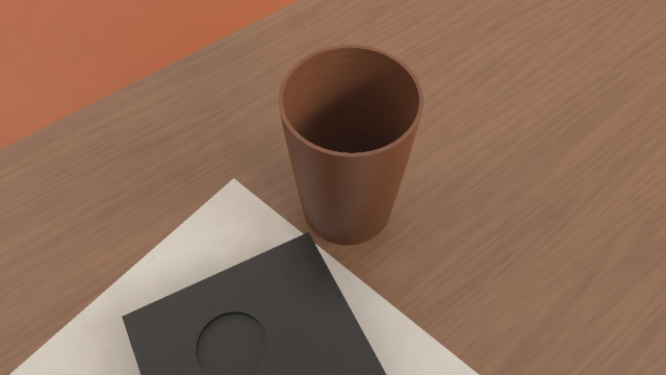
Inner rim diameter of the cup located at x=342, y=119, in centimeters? 7.5
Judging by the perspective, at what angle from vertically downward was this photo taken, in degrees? 32
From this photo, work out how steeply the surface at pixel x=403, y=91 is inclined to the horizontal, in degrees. 87
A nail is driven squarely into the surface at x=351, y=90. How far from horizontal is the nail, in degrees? 3
